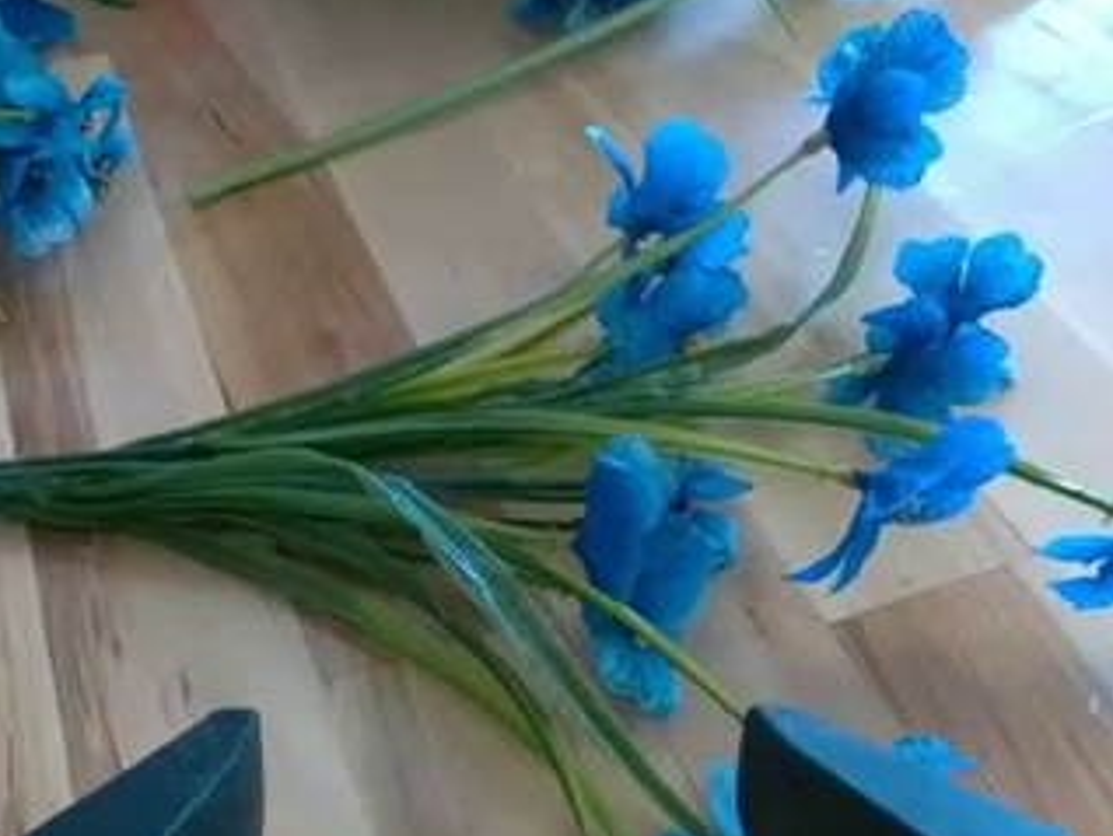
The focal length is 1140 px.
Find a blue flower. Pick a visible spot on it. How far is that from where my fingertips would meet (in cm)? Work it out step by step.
Where the fingertips would meet: pixel (523, 757), depth ≈ 10.9 cm
Blue flower: pixel (890, 75), depth ≈ 20.2 cm
Forward = object depth - fingertip depth = 20.2 - 10.9 = 9.3 cm
Right of the fingertips ≈ 7.5 cm
Down from the fingertips ≈ -10.6 cm
Distance = √(forward² + right² + down²) = √(9.3² + 7.5² + (-10.6)²) = 16.0 cm
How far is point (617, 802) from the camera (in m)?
0.182
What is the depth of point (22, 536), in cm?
21.9
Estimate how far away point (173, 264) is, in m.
0.270
